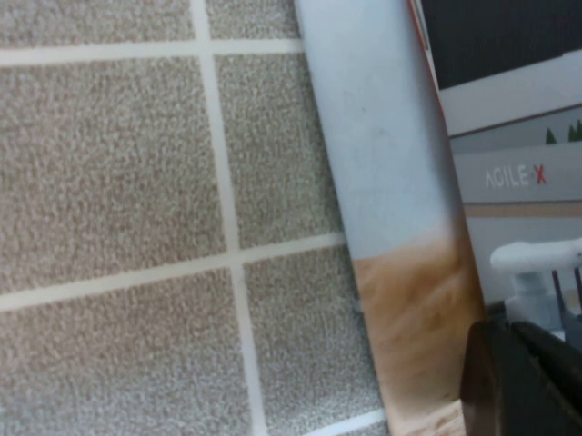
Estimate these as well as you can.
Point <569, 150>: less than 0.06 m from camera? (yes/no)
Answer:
No
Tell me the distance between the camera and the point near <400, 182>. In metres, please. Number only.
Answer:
0.103
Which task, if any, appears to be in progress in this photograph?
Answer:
No clear task is evident
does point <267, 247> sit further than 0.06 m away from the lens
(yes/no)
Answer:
Yes
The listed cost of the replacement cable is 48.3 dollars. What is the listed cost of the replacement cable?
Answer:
48.3 dollars
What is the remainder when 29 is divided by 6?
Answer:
5
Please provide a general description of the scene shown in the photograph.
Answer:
The photograph shows a speckled, grey-brown surface divided by pale grid lines. On the right is a flat-looking printed item with pale, sandy and dark areas, bearing the lettering "AGILE-X". A dark part, probably belonging to the gripper, intrudes at the lower right corner.
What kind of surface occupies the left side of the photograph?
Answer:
A grey-brown, tile-patterned surface
